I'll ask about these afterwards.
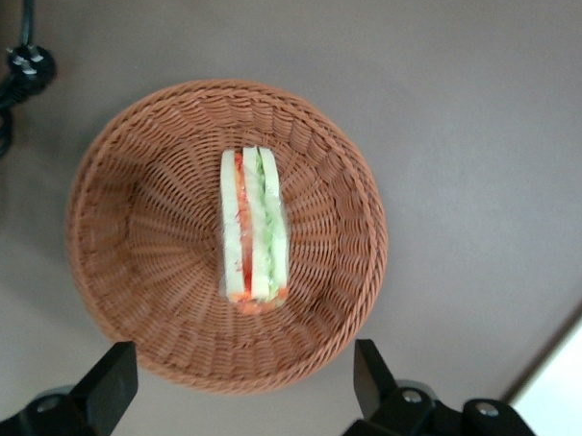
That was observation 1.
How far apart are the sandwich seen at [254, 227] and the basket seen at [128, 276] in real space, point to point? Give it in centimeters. Around 15.7 centimetres.
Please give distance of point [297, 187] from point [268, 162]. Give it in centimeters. Approximately 4.9 centimetres.
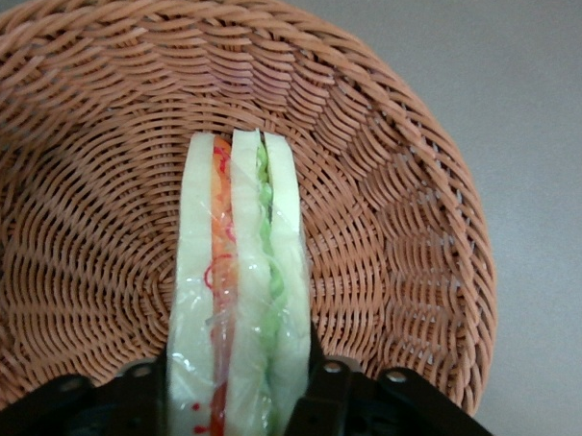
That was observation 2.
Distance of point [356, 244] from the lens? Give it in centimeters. The depth is 20.9 centimetres.
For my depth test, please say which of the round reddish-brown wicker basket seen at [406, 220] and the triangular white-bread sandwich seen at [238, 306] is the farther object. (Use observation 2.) Probably the round reddish-brown wicker basket.
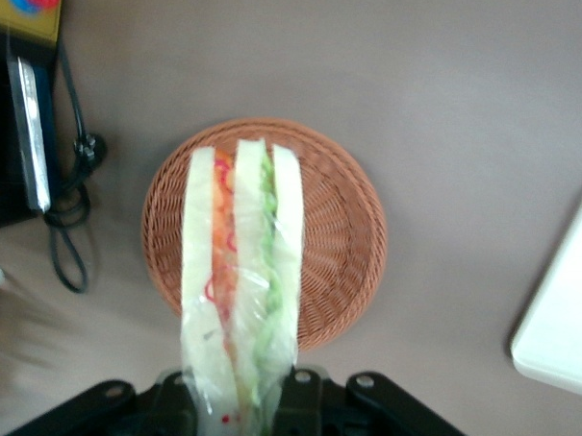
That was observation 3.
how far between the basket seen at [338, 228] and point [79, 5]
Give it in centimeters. The distance is about 41.5 centimetres.
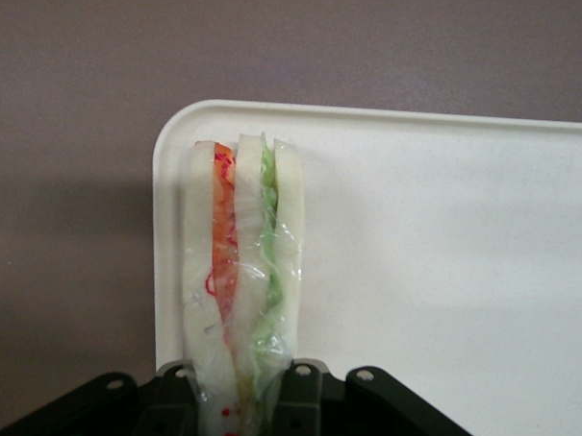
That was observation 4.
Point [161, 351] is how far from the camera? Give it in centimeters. Around 21.9 centimetres.
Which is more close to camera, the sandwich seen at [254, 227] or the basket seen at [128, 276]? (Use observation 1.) The sandwich sits closer.
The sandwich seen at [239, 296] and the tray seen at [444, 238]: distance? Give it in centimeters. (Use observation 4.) Estimated: 13.5 centimetres.
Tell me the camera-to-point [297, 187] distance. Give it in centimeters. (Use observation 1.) Maybe 36.9 centimetres.
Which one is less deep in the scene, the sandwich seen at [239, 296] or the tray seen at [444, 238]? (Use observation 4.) The sandwich, I think.
